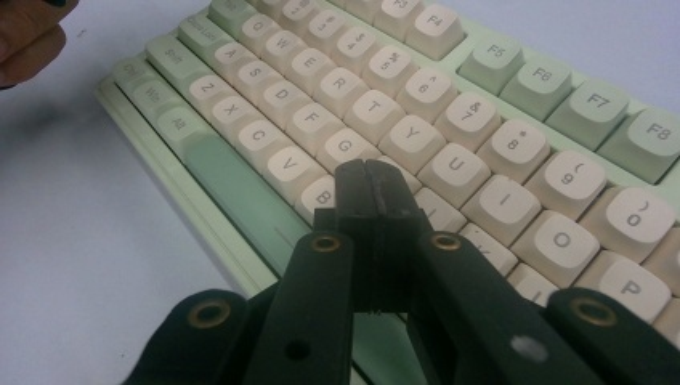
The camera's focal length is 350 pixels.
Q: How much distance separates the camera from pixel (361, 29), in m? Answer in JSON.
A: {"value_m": 0.146}
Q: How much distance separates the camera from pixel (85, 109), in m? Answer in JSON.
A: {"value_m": 0.190}
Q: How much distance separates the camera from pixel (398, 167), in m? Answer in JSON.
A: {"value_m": 0.121}
